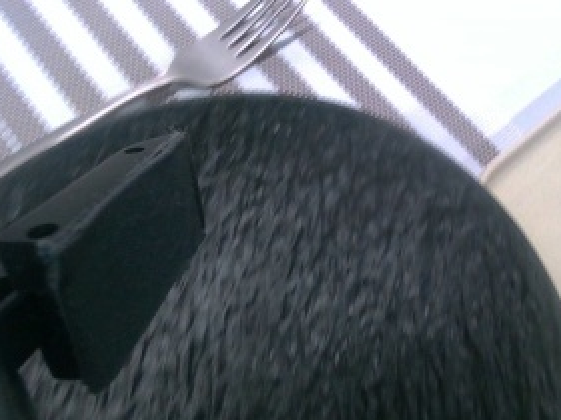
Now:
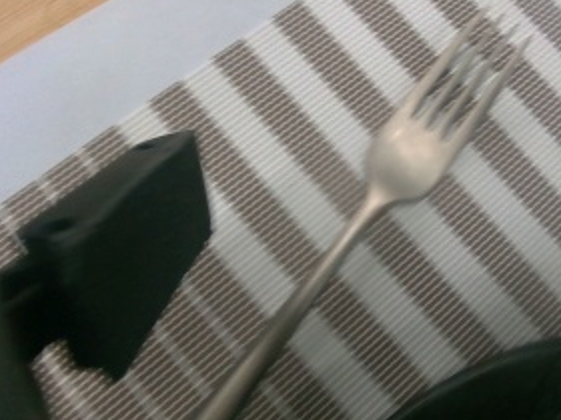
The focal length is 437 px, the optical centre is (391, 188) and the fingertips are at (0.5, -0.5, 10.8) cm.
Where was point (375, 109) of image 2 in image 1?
[182, 33]
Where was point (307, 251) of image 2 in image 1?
[93, 96]
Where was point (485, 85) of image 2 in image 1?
[276, 33]
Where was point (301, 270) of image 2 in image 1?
[84, 106]
